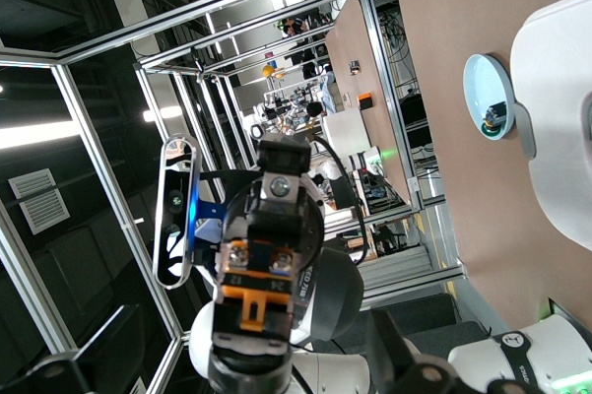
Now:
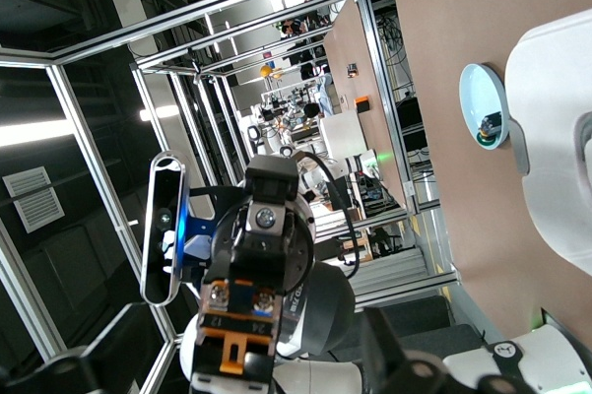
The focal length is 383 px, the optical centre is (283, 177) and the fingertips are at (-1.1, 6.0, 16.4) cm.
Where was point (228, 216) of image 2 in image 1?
[238, 197]
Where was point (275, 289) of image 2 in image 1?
[293, 248]
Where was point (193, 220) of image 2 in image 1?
[204, 203]
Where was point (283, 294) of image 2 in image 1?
[300, 254]
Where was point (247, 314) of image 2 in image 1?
[266, 272]
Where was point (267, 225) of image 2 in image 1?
[282, 193]
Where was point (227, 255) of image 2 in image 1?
[243, 222]
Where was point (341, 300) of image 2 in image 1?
[349, 286]
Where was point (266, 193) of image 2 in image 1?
[279, 164]
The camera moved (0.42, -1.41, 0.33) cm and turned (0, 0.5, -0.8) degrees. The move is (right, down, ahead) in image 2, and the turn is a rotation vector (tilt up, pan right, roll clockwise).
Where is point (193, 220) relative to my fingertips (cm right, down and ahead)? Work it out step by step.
In image 1: (204, 203)
Lens distortion: small
Corrected for the turn = (204, 203) rotated by (0, -0.5, 0.8) degrees = (200, 202)
Parallax in y = 202 - 220 = -18 px
Pixels from centre = 202 - 177 = 25 px
Depth = (focal length * move down - pixels from centre * move ahead) / parallax = (383 * (-1.41) - 25 * 0.33) / (-18) = (-540.03 - 8.25) / (-18) = -548.28 / (-18) = 30.5 cm
Right of the camera = (x - centre x) * depth / focal length = (193 - 283) * 30.5 / 383 = -7.2 cm
Down from the camera = (y - centre y) * depth / focal length = (220 - 177) * 30.5 / 383 = 3.4 cm
From the fingertips = (right, down, depth) - fingertips = (-7.2, 3.4, 30.5) - (-1.1, 6.0, 16.4) = (-6.1, -2.6, 14.1) cm
Between the fingers? no
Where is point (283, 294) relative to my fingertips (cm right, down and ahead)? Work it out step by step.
In image 1: (300, 254)
Lens distortion: small
Corrected for the turn = (300, 254) rotated by (0, -0.5, 0.8) degrees = (296, 254)
Parallax in y = 254 - 294 = -40 px
Pixels from centre = 254 - 177 = 77 px
Depth = (focal length * move down - pixels from centre * move ahead) / parallax = (383 * (-1.41) - 77 * 0.33) / (-40) = (-540.03 - 25.41) / (-40) = -565.44 / (-40) = 14.1 cm
Right of the camera = (x - centre x) * depth / focal length = (283 - 283) * 14.1 / 383 = 0.0 cm
Down from the camera = (y - centre y) * depth / focal length = (294 - 177) * 14.1 / 383 = 4.3 cm
From the fingertips = (right, down, depth) - fingertips = (0.0, 4.3, 14.1) - (-1.1, 6.0, 16.4) = (1.1, -1.7, -2.3) cm
Between the fingers? no
